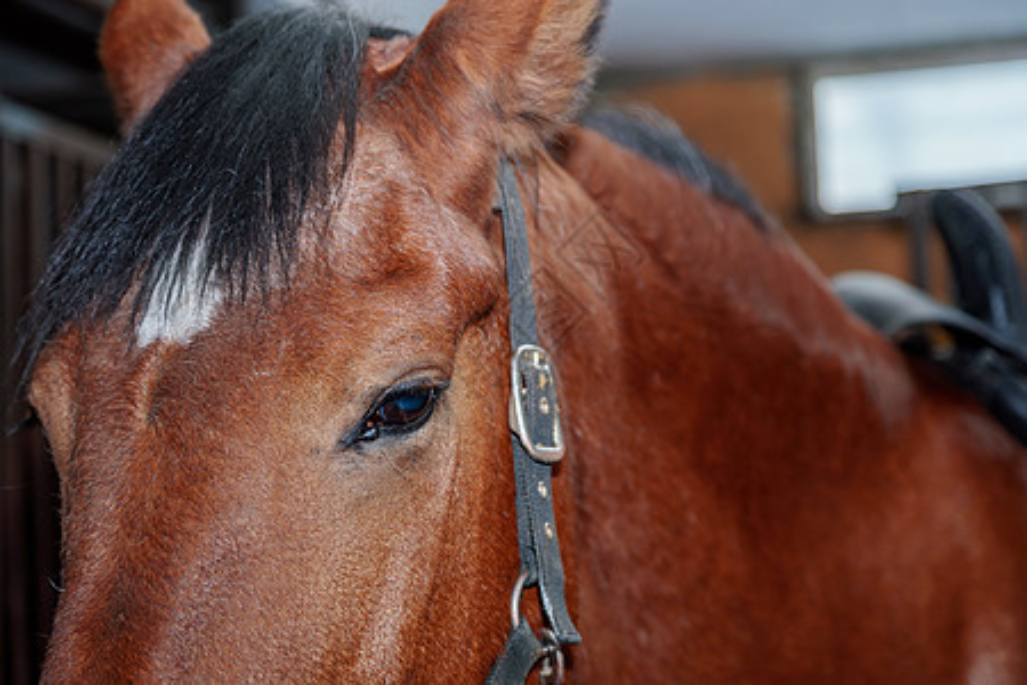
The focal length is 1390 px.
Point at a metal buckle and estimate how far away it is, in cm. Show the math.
Position in the image: (535, 405)
Opposite edges: (526, 345), (544, 462)
Apparent size = √((544 − 526)² + (462 − 345)²) = 118 px
Physical size ≈ 5.8 cm
Depth = focal length × physical size / apparent size = 1390 × 5.8 / 118 = 68.3 cm
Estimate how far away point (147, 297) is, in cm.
62.6
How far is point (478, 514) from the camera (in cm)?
66.9
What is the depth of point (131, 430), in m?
0.613
